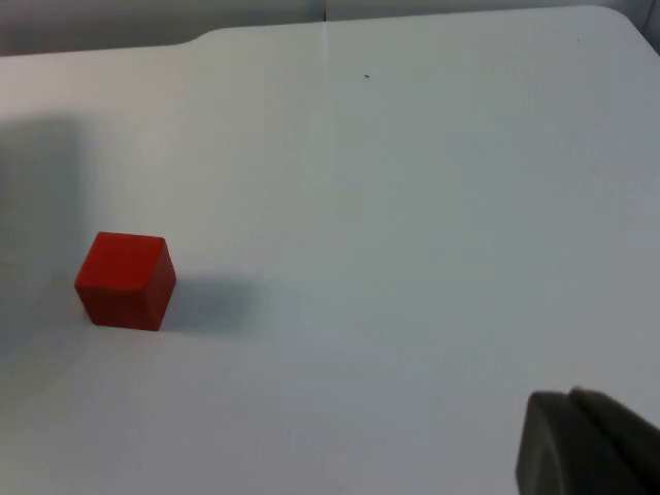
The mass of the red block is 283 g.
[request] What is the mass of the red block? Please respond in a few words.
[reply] 283 g
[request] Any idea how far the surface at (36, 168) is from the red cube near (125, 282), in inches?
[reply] 9 inches
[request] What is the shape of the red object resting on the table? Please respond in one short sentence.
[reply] The red object is a cube.
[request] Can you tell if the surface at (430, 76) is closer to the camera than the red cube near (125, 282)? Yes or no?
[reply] no
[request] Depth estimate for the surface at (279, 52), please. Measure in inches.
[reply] 27 inches
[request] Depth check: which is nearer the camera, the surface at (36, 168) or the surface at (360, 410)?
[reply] the surface at (360, 410)
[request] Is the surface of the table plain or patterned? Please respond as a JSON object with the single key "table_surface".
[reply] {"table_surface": "plain"}
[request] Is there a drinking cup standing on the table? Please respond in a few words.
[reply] No, there is not.
